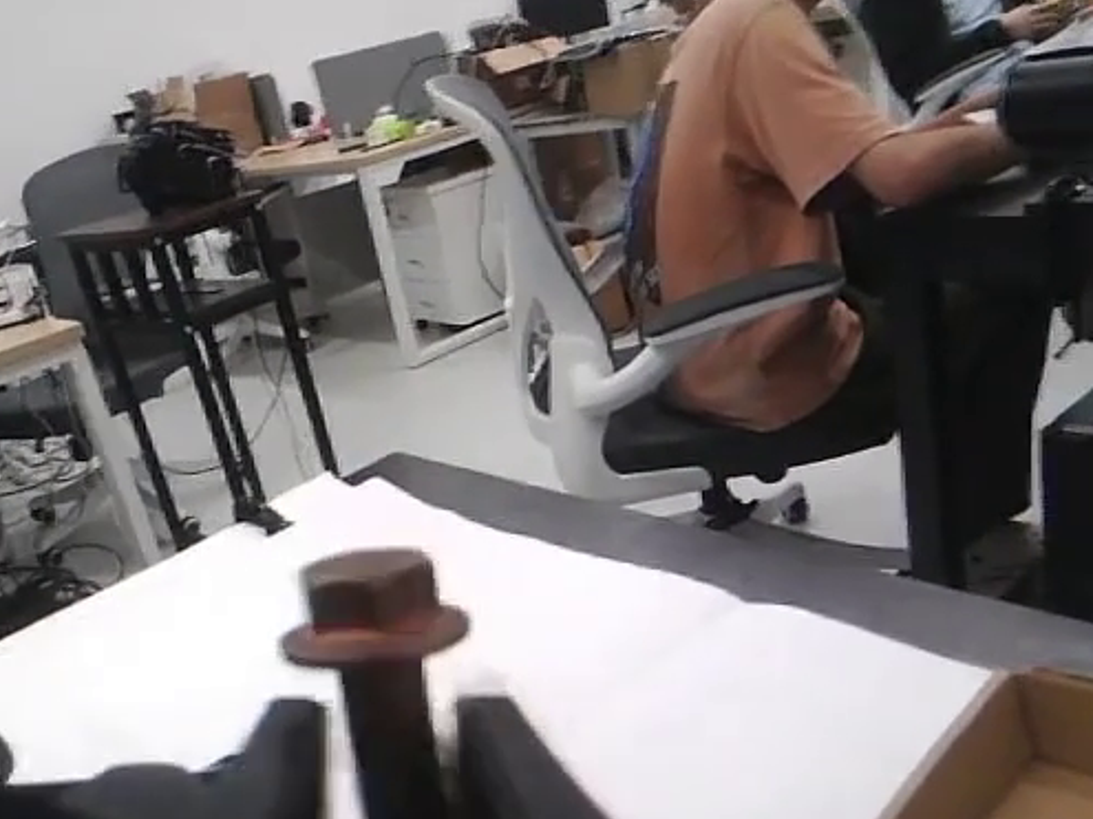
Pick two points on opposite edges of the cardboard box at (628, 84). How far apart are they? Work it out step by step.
True span ≈ 19.1 cm
Endpoints: (626, 43), (631, 115)
Span in the image = √((631 − 626)² + (115 − 43)²) = 72 px
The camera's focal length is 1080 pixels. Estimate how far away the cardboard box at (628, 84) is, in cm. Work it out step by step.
Distance = focal length × true span / span in the image = 1080 × 19.1 / 72 = 286.5 cm
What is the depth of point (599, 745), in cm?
51.0
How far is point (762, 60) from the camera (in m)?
1.274
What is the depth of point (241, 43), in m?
3.919
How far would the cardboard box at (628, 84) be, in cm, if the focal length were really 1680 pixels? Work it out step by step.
Distance = focal length × true span / span in the image = 1680 × 19.1 / 72 = 445.7 cm
